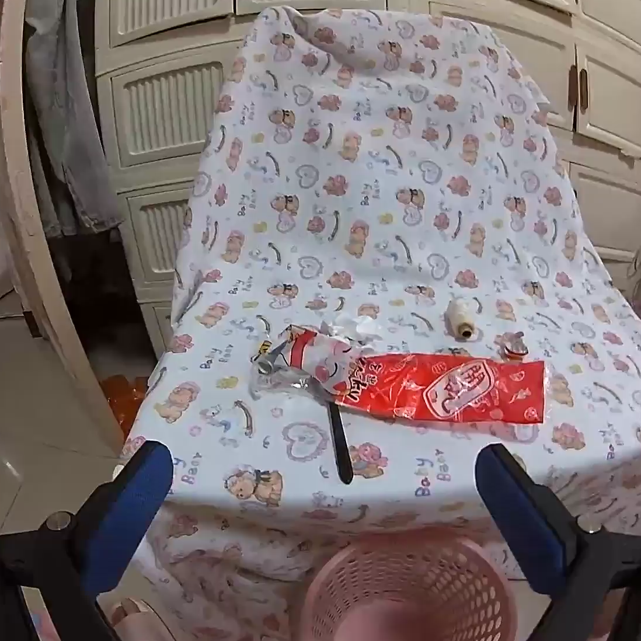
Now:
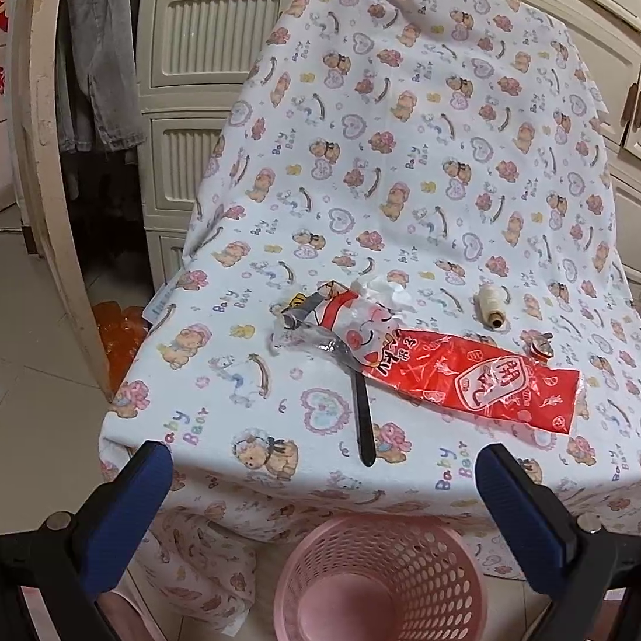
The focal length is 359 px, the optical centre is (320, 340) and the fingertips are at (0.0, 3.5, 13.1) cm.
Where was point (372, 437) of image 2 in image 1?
[348, 457]
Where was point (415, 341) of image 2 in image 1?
[380, 365]
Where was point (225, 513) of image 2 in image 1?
[243, 553]
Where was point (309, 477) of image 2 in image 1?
[295, 501]
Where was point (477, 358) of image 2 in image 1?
[441, 369]
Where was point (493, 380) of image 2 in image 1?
[459, 387]
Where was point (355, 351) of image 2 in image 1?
[324, 383]
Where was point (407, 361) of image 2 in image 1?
[375, 384]
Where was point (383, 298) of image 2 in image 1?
[349, 331]
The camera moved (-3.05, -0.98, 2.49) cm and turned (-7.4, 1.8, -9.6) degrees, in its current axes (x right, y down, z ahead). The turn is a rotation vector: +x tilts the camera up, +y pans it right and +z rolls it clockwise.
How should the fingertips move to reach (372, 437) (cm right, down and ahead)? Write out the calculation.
In image 1: (348, 457)
Lens distortion: small
Without the rotation = (348, 457) rotated by (7.4, -1.8, 9.6) degrees = (321, 410)
Disparity in x = 321 - 372 = -51 px
Pixels from centre = 321 - 320 = 1 px
Depth = (focal length * move right - pixels from centre * move ahead) / disparity = (359 * (-3.05) - 1 * 2.49) / (-51) = (-1094.95 - 2.49) / (-51) = -1097.44 / (-51) = 21.5 cm
Right of the camera: about 3.2 cm
Down from the camera: about 5.9 cm
Offset = (right, down, depth) - fingertips = (3.2, 5.9, 21.5) - (0.0, 3.5, 13.1) = (3.2, 2.4, 8.4) cm
Between the fingers? no
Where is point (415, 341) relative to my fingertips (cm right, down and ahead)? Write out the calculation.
In image 1: (380, 365)
Lens distortion: small
Without the rotation = (380, 365) rotated by (7.4, -1.8, 9.6) degrees = (367, 327)
Disparity in x = 367 - 415 = -48 px
Pixels from centre = 367 - 320 = 47 px
Depth = (focal length * move right - pixels from centre * move ahead) / disparity = (359 * (-3.05) - 47 * 2.49) / (-48) = (-1094.95 - 117.03) / (-48) = -1211.98 / (-48) = 25.2 cm
Right of the camera = (x - centre x) * depth / focal length = (415 - 320) * 25.2 / 359 = 6.7 cm
Down from the camera = (y - centre y) * depth / focal length = (341 - 340) * 25.2 / 359 = 0.1 cm
Offset = (right, down, depth) - fingertips = (6.7, 0.1, 25.2) - (0.0, 3.5, 13.1) = (6.7, -3.4, 12.1) cm
Between the fingers? no
